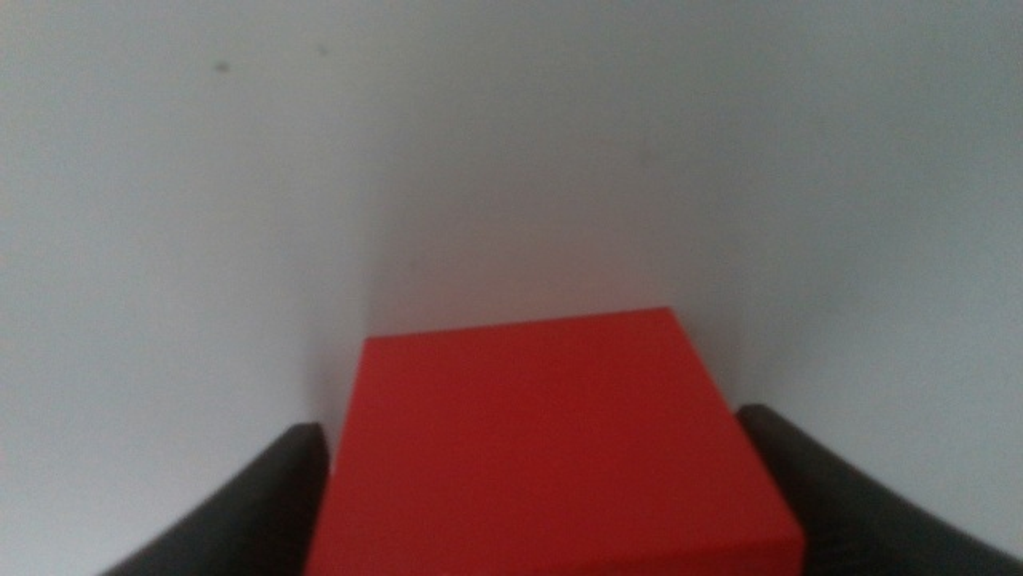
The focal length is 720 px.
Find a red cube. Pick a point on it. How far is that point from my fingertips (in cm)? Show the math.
Where the fingertips would meet: at (535, 477), depth ≈ 11.9 cm
Red cube: at (552, 448), depth ≈ 9.5 cm
Ahead = object depth - fingertip depth = 9.5 - 11.9 = -2.4 cm
Right of the fingertips ≈ 0.1 cm
Down from the fingertips ≈ -1.0 cm
Straight-line distance = sqrt(ahead^2 + right^2 + down^2) = sqrt((-2.4)^2 + 0.1^2 + (-1.0)^2) = 2.6 cm
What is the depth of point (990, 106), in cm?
11.6
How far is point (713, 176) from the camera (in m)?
0.117
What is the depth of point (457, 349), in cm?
12.0
